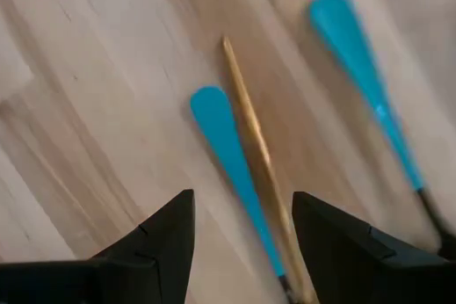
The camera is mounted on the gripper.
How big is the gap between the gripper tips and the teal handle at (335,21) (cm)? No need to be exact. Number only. 11
